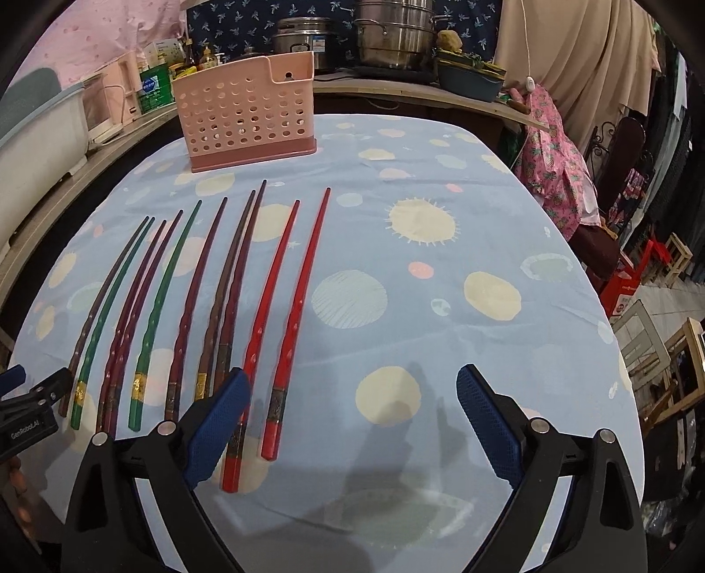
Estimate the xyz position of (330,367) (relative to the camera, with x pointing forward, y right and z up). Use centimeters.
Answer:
(15.1, -1.3, -4.0)

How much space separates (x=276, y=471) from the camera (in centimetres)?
11.4

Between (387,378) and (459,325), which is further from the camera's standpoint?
(459,325)

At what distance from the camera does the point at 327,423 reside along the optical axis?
13.1cm

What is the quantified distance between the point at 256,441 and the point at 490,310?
0.169 metres

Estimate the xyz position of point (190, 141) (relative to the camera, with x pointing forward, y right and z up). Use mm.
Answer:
(279, -223, 212)

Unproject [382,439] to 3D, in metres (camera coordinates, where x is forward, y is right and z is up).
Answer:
(0.126, 0.014, -0.073)

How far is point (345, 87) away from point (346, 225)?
59.1 cm

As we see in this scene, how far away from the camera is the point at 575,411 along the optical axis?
0.410 feet

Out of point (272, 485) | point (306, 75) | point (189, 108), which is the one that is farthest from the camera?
point (306, 75)

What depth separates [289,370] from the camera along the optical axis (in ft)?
0.488

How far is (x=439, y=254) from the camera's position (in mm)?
207

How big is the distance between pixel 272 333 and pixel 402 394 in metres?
0.086

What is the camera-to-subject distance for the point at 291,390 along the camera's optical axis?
0.142m

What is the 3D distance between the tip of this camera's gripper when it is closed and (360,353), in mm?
28

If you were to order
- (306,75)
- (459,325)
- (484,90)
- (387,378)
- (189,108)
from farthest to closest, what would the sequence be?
(484,90) → (306,75) → (189,108) → (459,325) → (387,378)

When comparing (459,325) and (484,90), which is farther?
(484,90)

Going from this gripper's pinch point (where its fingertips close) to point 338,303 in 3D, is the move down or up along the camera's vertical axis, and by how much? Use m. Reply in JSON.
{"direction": "up", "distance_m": 0.032}

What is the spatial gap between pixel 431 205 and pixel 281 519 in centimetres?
27.3

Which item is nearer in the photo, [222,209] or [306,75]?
[222,209]

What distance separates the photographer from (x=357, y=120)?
0.432m

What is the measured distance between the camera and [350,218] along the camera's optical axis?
0.763 ft

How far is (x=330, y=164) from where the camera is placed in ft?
0.984

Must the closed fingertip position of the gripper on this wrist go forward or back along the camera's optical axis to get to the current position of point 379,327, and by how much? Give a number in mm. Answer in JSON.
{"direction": "forward", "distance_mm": 38}

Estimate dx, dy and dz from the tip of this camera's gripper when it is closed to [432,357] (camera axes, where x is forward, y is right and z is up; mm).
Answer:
(25, 45, 1)

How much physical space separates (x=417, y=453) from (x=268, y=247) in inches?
7.11

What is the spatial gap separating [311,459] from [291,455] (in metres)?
0.010
